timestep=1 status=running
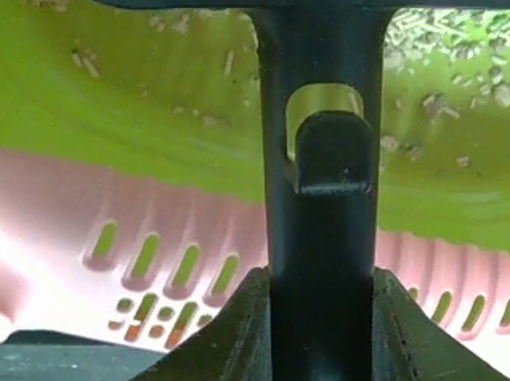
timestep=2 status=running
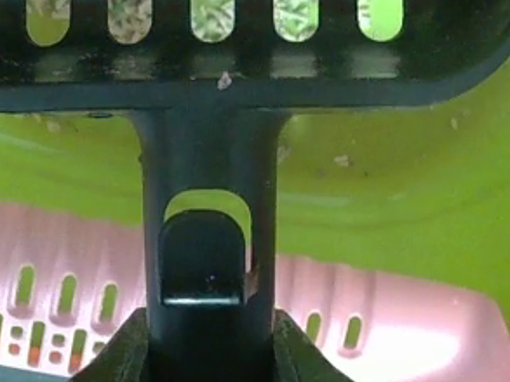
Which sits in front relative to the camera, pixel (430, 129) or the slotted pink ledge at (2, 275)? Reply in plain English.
Closer: the slotted pink ledge at (2, 275)

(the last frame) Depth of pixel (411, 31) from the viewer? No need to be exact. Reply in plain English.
I'd say 13 cm.

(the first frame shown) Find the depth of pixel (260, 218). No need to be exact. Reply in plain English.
Roughly 19 cm.

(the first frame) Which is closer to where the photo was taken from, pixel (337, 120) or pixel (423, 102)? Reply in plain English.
Pixel (337, 120) is closer.

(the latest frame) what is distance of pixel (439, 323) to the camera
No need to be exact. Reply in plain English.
That's 20 cm.

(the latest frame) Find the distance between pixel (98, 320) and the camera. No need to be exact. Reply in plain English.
About 20 cm from the camera.

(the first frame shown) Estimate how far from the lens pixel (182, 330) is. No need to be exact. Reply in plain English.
I'd estimate 21 cm.

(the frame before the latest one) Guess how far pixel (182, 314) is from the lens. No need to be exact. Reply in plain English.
20 cm from the camera.

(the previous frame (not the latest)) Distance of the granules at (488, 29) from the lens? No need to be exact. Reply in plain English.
Close to 22 cm.

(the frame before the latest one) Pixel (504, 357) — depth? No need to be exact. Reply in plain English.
It's roughly 21 cm from the lens.

